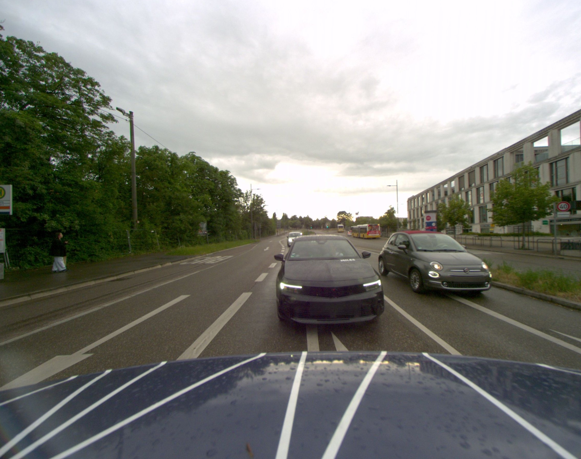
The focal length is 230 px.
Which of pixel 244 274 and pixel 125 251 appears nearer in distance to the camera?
pixel 244 274

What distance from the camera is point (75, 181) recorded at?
13.2 metres

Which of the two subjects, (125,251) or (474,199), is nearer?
(125,251)

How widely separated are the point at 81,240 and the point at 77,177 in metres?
3.75

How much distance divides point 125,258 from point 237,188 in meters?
27.0

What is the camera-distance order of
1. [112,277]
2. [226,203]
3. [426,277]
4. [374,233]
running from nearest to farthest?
[426,277] → [112,277] → [226,203] → [374,233]

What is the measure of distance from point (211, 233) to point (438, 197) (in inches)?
2493

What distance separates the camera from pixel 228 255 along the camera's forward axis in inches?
743

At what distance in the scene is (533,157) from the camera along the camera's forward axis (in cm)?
3254

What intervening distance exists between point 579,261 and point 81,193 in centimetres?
2697

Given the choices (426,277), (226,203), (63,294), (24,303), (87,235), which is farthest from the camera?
(226,203)

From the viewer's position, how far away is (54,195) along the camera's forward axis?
493 inches

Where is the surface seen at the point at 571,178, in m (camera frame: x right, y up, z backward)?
(34.70, 6.27, -26.67)

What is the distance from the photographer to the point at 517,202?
16361 millimetres

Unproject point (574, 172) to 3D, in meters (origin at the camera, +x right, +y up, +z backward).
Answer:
(34.49, 6.87, -26.20)

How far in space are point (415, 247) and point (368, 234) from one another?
128ft

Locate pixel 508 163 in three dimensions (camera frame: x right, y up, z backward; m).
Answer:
(36.78, 11.09, -37.26)

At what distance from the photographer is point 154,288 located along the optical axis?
822 centimetres

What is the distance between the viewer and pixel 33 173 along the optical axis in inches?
476

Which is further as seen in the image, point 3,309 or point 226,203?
point 226,203

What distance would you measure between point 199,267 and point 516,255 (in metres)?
20.3

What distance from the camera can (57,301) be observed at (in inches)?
286

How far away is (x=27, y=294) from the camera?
7527 millimetres
